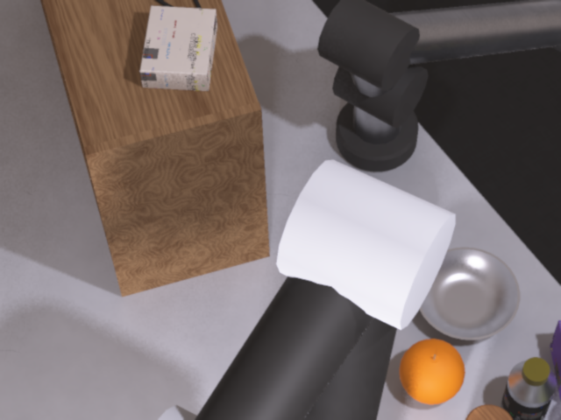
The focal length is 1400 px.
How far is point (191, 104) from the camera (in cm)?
150.1
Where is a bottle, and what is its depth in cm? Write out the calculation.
Pixel: (529, 390)
Opposite edges: (507, 382), (551, 397)
Size in the image = √((551 − 507)² + (397 − 382)²) = 46 px
Real size ≈ 5.2 cm
Distance = focal length × real size / size in the image = 1400 × 5.2 / 46 = 158.3 cm
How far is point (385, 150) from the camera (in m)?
1.810
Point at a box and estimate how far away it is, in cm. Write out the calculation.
Pixel: (179, 48)
Opposite edges: (144, 46), (213, 50)
Size in the image = √((213 − 144)² + (50 − 46)²) = 69 px
Real size ≈ 7.4 cm
Distance = focal length × real size / size in the image = 1400 × 7.4 / 69 = 150.1 cm
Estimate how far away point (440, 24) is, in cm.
166.8
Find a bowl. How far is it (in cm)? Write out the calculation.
Pixel: (472, 295)
Opposite edges: (455, 338), (494, 255)
Size in the image = √((494 − 455)² + (338 − 255)²) = 92 px
Real size ≈ 11.8 cm
Distance = focal length × real size / size in the image = 1400 × 11.8 / 92 = 179.6 cm
